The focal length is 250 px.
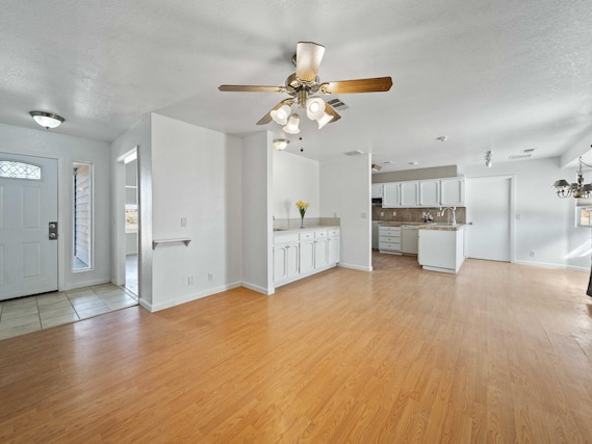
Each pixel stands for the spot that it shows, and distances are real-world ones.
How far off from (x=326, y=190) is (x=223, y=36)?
4.63m

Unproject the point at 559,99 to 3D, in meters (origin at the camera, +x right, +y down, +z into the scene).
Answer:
(2.86, -1.34, 2.92)

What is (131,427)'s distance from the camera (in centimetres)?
145

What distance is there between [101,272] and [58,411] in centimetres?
335

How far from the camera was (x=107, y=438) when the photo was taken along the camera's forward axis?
1377 millimetres

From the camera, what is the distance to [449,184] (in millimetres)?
7015

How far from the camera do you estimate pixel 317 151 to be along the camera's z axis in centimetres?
519

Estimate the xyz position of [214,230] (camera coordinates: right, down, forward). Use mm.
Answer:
(-1303, 131, 3865)

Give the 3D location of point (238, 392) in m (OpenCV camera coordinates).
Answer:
(-0.42, 1.24, 1.79)

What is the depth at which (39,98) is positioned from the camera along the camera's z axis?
2.55 m

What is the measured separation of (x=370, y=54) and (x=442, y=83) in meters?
0.99

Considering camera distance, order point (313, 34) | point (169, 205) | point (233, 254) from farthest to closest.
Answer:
1. point (233, 254)
2. point (169, 205)
3. point (313, 34)

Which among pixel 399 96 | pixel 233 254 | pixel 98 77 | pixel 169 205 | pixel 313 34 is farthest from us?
pixel 233 254

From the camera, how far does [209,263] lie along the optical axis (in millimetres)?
3785

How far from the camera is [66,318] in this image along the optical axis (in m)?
2.86

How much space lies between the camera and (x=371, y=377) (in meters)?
2.00

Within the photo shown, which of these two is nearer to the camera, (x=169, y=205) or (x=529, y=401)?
(x=529, y=401)

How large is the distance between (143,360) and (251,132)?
10.8 feet

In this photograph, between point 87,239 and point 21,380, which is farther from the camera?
point 87,239

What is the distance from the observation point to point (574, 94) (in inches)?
110

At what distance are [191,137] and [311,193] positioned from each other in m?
3.18

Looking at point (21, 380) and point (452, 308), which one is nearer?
point (21, 380)

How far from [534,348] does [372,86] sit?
2828 millimetres
